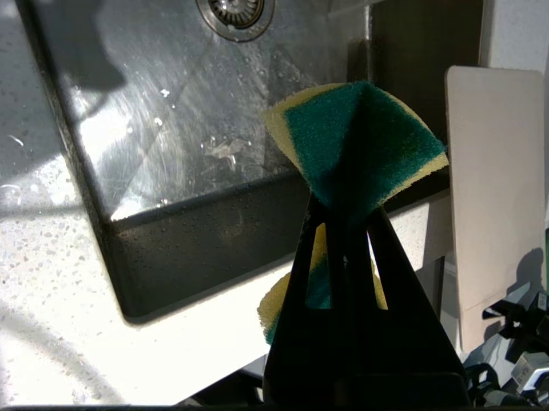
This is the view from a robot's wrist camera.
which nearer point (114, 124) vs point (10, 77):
Point (10, 77).
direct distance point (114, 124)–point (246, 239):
0.215 m.
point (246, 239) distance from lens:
0.443 m.
